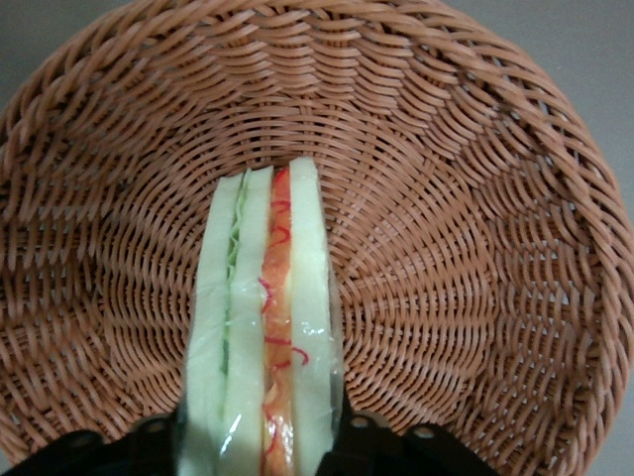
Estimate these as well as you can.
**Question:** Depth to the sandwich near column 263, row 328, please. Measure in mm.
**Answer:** Around 131 mm.

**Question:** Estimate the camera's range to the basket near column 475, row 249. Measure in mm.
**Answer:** Somewhere near 200 mm.

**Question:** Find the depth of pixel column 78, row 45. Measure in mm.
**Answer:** Estimated at 141 mm.

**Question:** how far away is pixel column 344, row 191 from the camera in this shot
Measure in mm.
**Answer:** 198 mm from the camera.

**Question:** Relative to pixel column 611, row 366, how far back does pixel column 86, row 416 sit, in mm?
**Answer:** Looks like 37 mm.

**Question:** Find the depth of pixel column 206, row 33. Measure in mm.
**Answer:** Depth: 149 mm.

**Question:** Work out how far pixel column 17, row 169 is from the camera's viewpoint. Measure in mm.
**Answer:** Depth: 158 mm.

